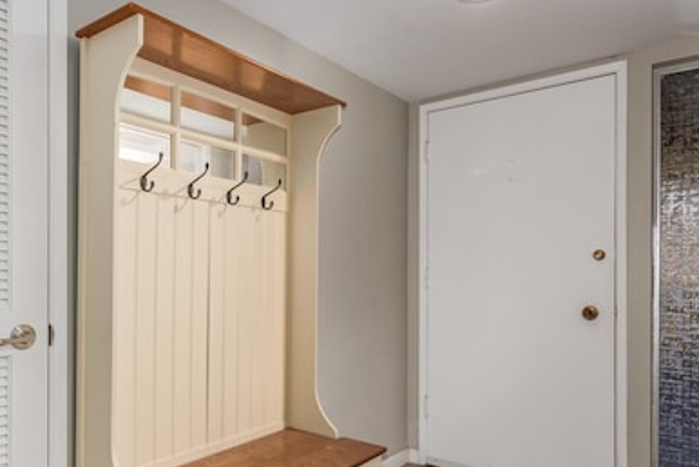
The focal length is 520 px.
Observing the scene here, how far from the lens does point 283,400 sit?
7.14 feet

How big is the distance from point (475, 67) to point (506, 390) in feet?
5.86

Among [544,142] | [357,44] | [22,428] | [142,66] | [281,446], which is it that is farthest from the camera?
[544,142]

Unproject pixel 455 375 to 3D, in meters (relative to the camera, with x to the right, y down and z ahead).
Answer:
(0.61, 0.87, 3.22)

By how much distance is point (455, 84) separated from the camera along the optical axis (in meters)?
3.21

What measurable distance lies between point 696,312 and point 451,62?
1665mm

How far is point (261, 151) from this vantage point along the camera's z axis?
212 cm

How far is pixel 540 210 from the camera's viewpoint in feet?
10.0

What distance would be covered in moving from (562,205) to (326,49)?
150cm

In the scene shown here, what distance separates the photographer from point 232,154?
200 cm

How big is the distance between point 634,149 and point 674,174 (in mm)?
209

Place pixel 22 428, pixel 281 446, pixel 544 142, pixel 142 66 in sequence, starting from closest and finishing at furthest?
pixel 22 428
pixel 142 66
pixel 281 446
pixel 544 142

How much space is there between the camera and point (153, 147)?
5.51 ft

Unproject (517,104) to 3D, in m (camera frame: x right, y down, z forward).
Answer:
(0.90, -0.72, 3.16)

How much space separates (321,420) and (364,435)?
2.75 ft

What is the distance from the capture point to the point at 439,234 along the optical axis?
3.34 m

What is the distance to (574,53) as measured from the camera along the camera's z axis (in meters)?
2.87

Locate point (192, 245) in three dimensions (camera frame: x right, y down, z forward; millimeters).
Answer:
(-568, 43, 1786)

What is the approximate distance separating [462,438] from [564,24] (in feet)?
7.39

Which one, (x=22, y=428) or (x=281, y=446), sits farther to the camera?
(x=281, y=446)

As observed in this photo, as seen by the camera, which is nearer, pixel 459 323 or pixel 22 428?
pixel 22 428

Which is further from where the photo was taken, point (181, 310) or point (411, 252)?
point (411, 252)

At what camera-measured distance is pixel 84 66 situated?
4.85 ft
